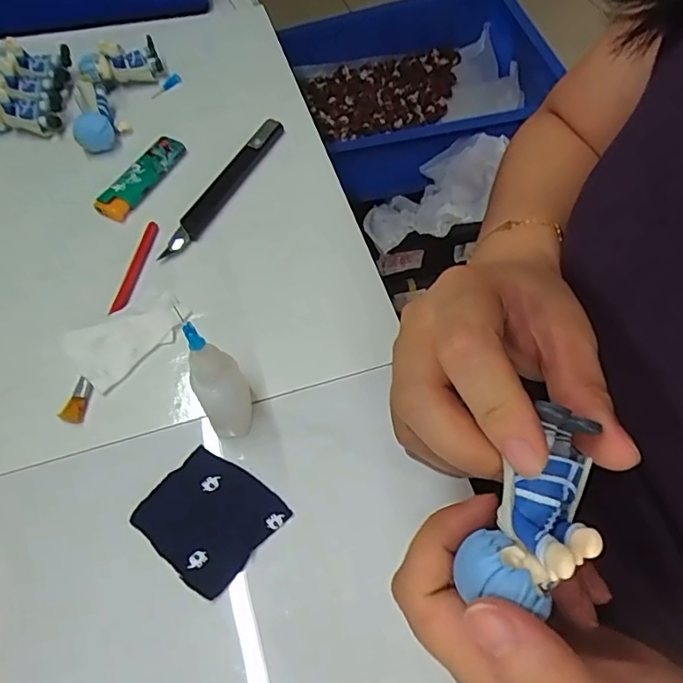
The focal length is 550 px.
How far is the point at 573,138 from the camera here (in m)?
0.32

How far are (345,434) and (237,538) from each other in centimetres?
7.7

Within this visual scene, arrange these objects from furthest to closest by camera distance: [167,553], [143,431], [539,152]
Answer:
1. [539,152]
2. [143,431]
3. [167,553]

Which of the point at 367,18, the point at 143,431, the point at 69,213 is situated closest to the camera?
the point at 143,431

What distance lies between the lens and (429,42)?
3.688 ft

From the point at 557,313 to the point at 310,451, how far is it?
0.15 metres

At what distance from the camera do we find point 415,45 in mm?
1136

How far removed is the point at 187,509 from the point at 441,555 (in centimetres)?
15.9

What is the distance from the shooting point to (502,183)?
33.6 cm

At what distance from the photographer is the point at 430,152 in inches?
34.82

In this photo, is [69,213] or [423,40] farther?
[423,40]

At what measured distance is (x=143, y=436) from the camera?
11.86 inches

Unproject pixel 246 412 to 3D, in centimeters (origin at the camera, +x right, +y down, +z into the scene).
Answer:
(-5.0, 3.7, 28.6)

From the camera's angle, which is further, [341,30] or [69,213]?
[341,30]

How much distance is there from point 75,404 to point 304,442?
0.13 metres

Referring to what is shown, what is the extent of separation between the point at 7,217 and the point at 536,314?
14.55 inches

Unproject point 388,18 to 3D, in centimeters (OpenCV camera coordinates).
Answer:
(9.1, -62.8, 106.2)

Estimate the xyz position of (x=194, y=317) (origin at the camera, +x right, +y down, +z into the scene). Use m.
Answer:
(-0.091, -0.015, 0.338)

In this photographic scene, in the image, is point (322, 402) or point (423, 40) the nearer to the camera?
point (322, 402)

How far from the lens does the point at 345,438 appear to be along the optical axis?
0.30 m

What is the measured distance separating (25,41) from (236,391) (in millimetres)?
437

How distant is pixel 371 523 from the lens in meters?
0.27

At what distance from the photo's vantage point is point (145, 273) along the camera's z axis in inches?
13.71
